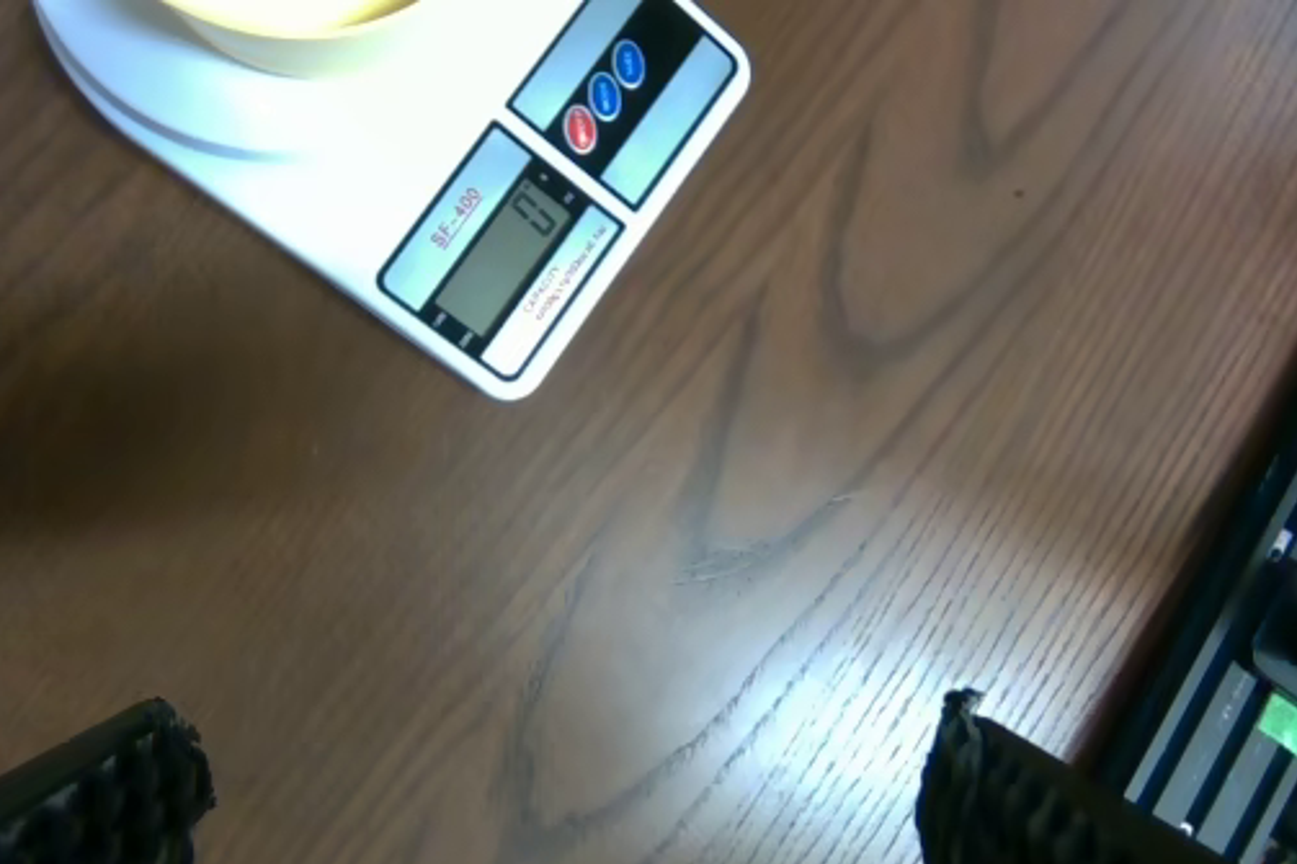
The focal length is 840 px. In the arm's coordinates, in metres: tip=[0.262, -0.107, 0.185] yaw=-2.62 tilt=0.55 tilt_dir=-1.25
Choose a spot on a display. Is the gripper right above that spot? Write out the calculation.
Display: at (522, 233)
Going straight down, the gripper lands at: (498, 607)
Offset right in the picture: about 0.004 m
Offset up in the picture: about 0.123 m
Picture right, in the arm's axes = (cos(yaw), sin(yaw)) = (cos(-2.62), sin(-2.62)) = (-0.867, -0.498)
Picture up, in the arm's axes = (-sin(yaw), cos(yaw)) = (0.498, -0.867)
Move = offset right * picture right + offset up * picture up = 0.004 * (-0.867, -0.498) + 0.123 * (0.498, -0.867) = (0.058, -0.109) m
Target = tip + move = (0.262, -0.107) + (0.058, -0.109) = (0.320, -0.216) m
Length of the move = sqrt(0.058^2 + (-0.109)^2) = 0.123 m
Lined up (within 0.02 m)? 0.123 >= 0.02, so no
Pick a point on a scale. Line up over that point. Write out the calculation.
Scale: at (465, 171)
Going straight down, the gripper lands at: (498, 607)
Offset right in the picture: about -0.016 m
Offset up in the picture: about 0.142 m
Picture right, in the arm's axes = (cos(yaw), sin(yaw)) = (cos(-2.62), sin(-2.62)) = (-0.867, -0.498)
Picture up, in the arm's axes = (-sin(yaw), cos(yaw)) = (0.498, -0.867)
Move = offset right * picture right + offset up * picture up = -0.016 * (-0.867, -0.498) + 0.142 * (0.498, -0.867) = (0.085, -0.115) m
Target = tip + move = (0.262, -0.107) + (0.085, -0.115) = (0.347, -0.222) m
Length of the move = sqrt(0.085^2 + (-0.115)^2) = 0.143 m
Lined up before moving (within 0.02 m)? 0.143 >= 0.02, so no
